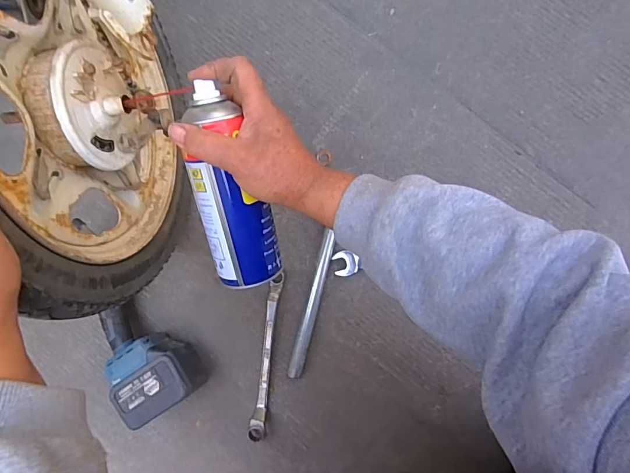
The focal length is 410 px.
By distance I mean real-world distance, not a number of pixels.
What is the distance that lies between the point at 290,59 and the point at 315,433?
564 mm

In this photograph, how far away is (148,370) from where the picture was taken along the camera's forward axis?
0.565 m

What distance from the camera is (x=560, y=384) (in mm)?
217

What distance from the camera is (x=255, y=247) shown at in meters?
0.379

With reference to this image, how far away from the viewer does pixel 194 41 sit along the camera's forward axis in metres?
0.642

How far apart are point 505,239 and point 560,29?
0.500 meters

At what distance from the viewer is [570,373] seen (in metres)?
0.218

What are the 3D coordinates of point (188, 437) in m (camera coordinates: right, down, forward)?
(-0.193, 0.306, 0.628)

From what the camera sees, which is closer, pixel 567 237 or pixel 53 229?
pixel 567 237

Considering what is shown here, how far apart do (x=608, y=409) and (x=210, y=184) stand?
30.1 cm

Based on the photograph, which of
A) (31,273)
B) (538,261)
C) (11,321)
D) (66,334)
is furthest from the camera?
(66,334)

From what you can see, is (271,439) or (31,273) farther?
(271,439)

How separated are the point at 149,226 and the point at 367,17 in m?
0.439

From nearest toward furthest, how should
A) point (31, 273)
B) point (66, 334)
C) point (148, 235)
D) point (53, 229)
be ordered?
point (31, 273)
point (53, 229)
point (148, 235)
point (66, 334)

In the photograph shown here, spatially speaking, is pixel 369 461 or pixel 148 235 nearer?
pixel 148 235

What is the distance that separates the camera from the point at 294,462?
613 millimetres

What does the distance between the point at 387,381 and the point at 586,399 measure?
16.96 inches

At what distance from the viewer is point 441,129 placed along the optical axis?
1.978ft

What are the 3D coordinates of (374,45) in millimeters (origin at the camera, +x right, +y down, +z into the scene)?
(88, -285, 614)

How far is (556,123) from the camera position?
59.1 centimetres

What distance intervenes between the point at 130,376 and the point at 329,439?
0.981 feet

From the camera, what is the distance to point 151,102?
1.357 ft

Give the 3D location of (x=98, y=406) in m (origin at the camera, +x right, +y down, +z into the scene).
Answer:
(-0.340, 0.267, 0.646)
